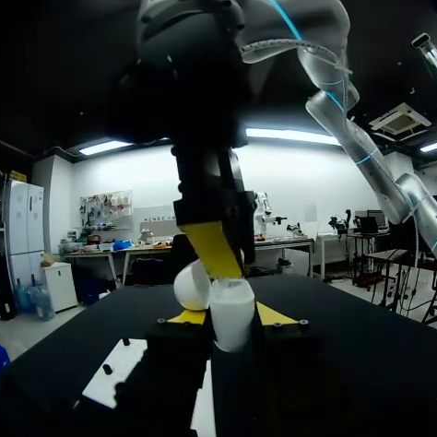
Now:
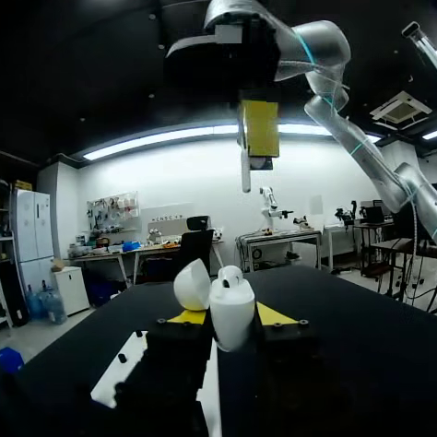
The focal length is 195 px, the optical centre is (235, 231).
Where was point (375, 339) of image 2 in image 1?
[378, 354]
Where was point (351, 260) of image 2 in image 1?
[343, 269]
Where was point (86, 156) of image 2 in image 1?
[82, 151]
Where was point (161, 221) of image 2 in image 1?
[154, 221]
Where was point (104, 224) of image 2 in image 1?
[96, 221]
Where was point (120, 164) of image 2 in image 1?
[115, 161]
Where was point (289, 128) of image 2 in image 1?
[288, 134]
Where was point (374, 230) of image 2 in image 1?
[368, 240]
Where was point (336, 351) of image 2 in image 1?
[337, 368]
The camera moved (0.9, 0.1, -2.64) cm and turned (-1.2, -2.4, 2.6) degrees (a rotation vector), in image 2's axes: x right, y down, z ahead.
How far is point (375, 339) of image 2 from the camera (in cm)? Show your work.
Match in image 1: (378, 354)
Lens distortion: too large to triangulate
Depth ≈ 19.5 cm
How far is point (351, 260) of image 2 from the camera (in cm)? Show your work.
Match in image 1: (343, 269)
Lens distortion: too large to triangulate
Depth ≈ 319.8 cm
